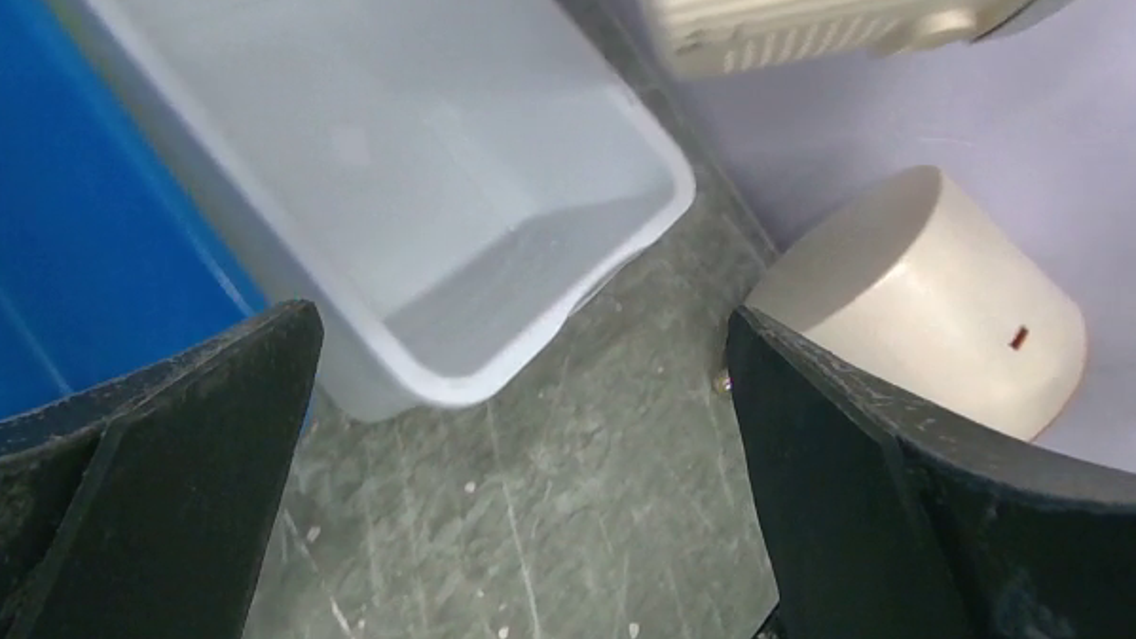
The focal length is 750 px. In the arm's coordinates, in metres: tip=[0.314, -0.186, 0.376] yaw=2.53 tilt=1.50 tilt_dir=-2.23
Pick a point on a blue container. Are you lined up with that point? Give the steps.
Blue container: at (86, 272)
Spot straight below the gripper: (212, 590)
Error right in the picture ≈ -0.109 m
Error up in the picture ≈ 0.119 m
Picture right, in the arm's axes = (cos(yaw), sin(yaw)) = (cos(2.53), sin(2.53)) = (-0.819, 0.574)
Picture up, in the arm's axes = (-sin(yaw), cos(yaw)) = (-0.574, -0.819)
Move = error right × picture right + error up × picture up = -0.109 × (-0.819, 0.574) + 0.119 × (-0.574, -0.819) = (0.021, -0.160) m
New position = tip + move = (0.314, -0.186) + (0.021, -0.160) = (0.335, -0.346) m
Length of the move = √(0.021² + (-0.160)²) = 0.161 m
Lined up (within 0.02 m)? 0.161 ≥ 0.02, so no
